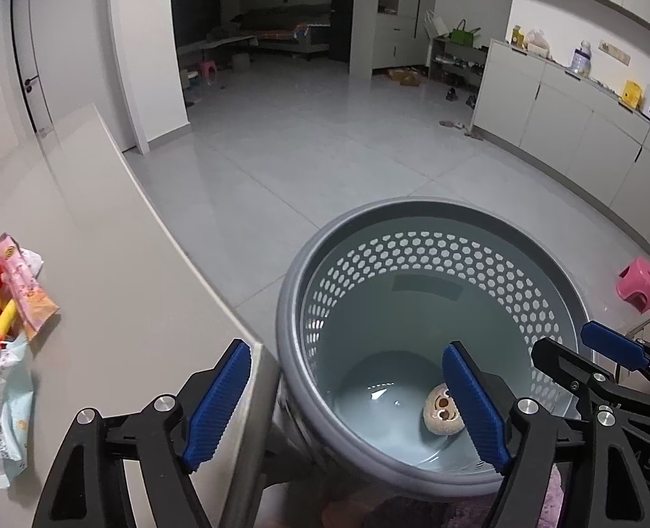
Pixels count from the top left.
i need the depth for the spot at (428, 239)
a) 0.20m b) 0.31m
b
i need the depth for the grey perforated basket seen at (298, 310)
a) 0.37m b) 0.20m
b
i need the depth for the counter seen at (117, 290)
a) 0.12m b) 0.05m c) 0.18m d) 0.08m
c
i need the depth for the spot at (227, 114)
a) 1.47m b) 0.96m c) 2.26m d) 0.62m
c
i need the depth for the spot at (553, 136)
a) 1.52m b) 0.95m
a
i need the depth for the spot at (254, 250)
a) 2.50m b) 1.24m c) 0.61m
b
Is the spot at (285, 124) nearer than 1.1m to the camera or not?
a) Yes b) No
b
